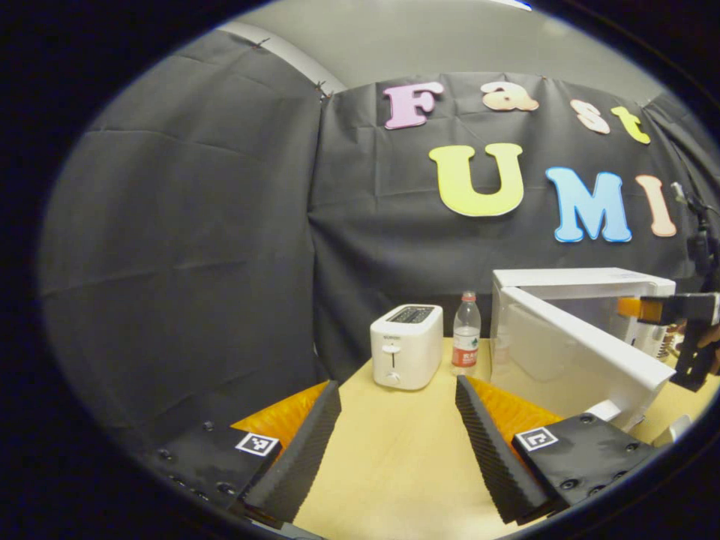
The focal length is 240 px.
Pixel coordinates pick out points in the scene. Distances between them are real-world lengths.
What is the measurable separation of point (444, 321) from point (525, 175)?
2.219 ft

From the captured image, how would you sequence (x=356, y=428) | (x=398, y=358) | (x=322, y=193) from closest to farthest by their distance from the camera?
(x=356, y=428), (x=398, y=358), (x=322, y=193)

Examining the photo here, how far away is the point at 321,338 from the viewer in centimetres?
96.4

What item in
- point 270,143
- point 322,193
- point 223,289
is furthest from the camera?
point 322,193

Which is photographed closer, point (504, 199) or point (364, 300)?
point (504, 199)

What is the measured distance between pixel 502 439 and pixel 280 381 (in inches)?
32.52

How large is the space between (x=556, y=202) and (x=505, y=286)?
54.9 cm

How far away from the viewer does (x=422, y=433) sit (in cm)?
32.1

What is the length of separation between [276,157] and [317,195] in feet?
0.839

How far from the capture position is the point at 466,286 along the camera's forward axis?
73.7cm

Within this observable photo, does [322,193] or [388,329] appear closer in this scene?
[388,329]

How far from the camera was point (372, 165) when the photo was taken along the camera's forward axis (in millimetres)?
880

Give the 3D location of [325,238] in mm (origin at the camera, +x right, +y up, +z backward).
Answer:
(-136, 141, -928)

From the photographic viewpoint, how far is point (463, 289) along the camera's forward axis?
29.18 inches

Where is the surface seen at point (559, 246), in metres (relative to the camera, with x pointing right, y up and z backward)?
(0.673, 0.098, -0.609)

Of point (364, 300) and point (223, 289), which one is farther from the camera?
point (364, 300)

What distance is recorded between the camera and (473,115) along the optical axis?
2.369ft

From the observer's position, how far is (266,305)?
73.7 centimetres

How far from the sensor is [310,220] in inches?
37.14

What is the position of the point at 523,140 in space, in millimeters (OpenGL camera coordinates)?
(606, 587, -641)

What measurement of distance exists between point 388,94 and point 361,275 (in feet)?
3.427

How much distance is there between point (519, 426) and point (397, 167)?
942 millimetres

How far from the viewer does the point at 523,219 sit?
66.3 centimetres
